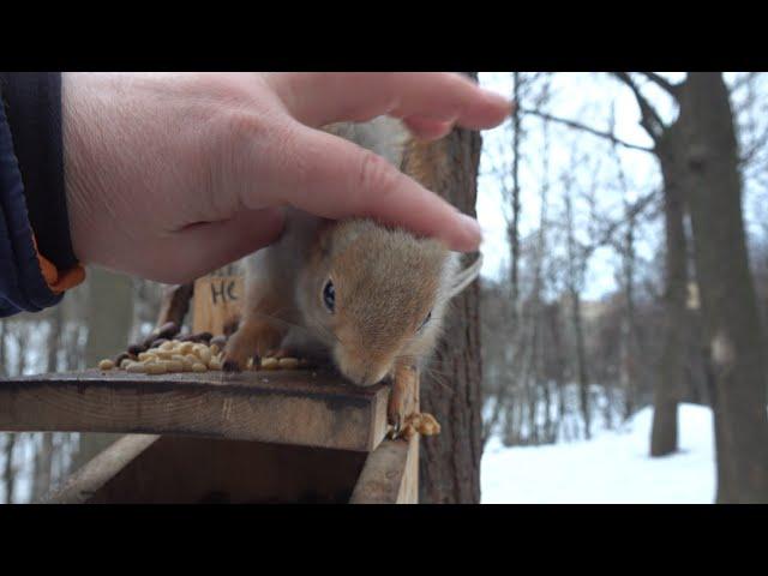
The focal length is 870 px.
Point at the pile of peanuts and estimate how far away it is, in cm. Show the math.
Location: (185, 355)
Opposite edges: (99, 363), (307, 363)
Size in pixels = 307 - 99 = 208 px
Physical size ≈ 10.4 cm
Depth = focal length * physical size / size in pixels = 870 * 10.4 / 208 = 43.5 cm
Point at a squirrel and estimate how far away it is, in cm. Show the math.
Location: (351, 287)
Opposite edges: (305, 357), (418, 148)
Size in pixels = sqrt((418 - 305)^2 + (357 - 148)^2) = 238 px
Physical size ≈ 11.3 cm
Depth = focal length * physical size / size in pixels = 870 * 11.3 / 238 = 41.3 cm
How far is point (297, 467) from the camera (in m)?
0.46
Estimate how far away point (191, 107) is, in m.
0.35
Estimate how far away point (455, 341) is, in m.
0.63
